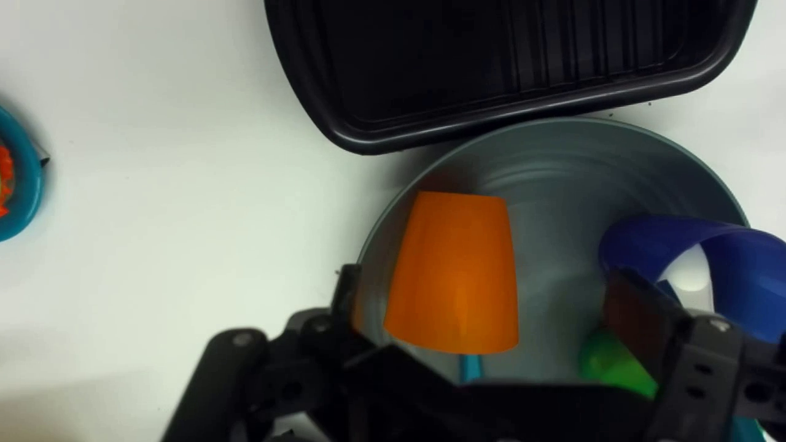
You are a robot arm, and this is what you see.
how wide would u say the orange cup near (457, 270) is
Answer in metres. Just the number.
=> 0.066
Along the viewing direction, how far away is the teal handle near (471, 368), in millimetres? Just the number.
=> 317
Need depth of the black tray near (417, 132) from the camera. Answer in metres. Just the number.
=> 0.249
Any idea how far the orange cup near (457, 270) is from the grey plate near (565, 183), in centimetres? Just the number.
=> 10.1
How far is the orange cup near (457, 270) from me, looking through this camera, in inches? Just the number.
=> 9.1
